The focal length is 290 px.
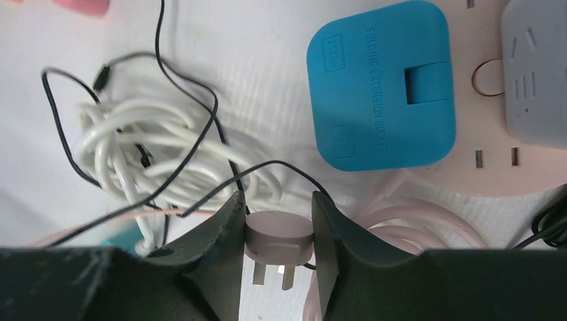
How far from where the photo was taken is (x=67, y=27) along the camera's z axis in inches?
10.17

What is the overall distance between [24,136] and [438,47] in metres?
0.407

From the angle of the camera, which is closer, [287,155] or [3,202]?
[287,155]

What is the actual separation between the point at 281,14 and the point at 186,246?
154mm

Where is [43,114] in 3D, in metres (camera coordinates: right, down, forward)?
(-0.250, -0.051, 0.297)

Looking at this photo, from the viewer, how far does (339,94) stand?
0.399ft

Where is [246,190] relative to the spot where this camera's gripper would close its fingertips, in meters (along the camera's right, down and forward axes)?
(-0.024, 0.001, 0.045)

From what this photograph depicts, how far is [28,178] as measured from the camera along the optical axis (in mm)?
332

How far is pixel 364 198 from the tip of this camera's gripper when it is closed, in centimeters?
5.4

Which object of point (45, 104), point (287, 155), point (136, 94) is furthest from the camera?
point (45, 104)

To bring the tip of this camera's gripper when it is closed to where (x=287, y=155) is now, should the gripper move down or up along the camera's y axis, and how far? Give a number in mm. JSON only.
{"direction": "up", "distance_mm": 23}

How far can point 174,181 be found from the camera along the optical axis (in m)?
0.217

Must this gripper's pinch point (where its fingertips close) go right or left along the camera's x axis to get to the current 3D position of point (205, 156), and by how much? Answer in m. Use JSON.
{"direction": "left", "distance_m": 0.056}

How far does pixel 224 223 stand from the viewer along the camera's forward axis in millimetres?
98

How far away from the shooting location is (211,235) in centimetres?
8.7

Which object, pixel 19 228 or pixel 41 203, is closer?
pixel 41 203

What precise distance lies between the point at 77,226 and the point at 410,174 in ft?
1.103

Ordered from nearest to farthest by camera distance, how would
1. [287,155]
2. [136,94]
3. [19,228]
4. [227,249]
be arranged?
[227,249], [287,155], [136,94], [19,228]

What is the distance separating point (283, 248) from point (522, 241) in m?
0.127

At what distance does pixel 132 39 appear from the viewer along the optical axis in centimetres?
23.0

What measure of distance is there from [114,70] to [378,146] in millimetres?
233

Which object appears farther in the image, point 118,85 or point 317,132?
point 118,85

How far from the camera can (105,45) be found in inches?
9.58

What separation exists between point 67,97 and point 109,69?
69 mm

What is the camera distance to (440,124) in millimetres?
110

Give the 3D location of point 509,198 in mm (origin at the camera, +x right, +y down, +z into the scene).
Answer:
(115, 18, 146)

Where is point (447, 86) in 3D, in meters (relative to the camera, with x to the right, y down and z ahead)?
(0.061, -0.029, 0.107)
